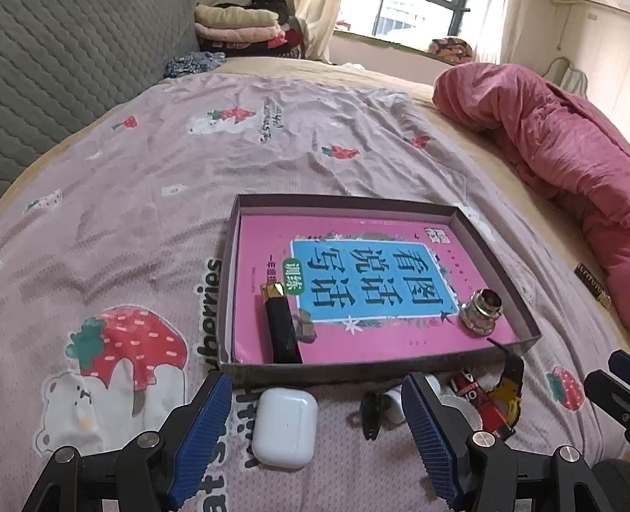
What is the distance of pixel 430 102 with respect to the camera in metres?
1.175

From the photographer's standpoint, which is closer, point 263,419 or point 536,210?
point 263,419

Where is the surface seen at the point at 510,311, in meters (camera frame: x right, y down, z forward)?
(0.219, 0.056, 0.296)

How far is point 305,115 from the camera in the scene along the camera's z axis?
0.683m

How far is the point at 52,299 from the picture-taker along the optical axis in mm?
233

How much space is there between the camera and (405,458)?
7.55 inches

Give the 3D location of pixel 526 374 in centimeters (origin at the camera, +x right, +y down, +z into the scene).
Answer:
(22.1, 11.6, 25.2)

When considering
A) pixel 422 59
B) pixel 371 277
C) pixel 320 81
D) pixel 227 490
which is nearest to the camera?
pixel 227 490

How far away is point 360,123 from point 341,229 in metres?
0.398

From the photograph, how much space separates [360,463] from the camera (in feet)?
0.621

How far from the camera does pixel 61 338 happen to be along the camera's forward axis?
205 millimetres

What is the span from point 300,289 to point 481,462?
0.808 feet

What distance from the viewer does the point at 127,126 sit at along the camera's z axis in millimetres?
555

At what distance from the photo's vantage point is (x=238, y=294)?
0.283 metres

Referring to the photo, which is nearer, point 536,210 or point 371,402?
point 371,402

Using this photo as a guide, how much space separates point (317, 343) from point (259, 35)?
1875 millimetres

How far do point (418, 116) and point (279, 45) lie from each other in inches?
52.81

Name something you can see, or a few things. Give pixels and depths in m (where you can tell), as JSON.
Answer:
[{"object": "grey padded headboard", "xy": [21, 74]}, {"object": "pink quilt", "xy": [603, 159]}, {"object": "black lipstick", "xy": [279, 322], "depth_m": 0.240}, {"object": "white earbud case", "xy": [285, 427], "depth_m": 0.191}, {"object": "black clip", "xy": [370, 411], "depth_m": 0.212}, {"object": "shallow grey box", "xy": [227, 292], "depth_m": 0.267}]
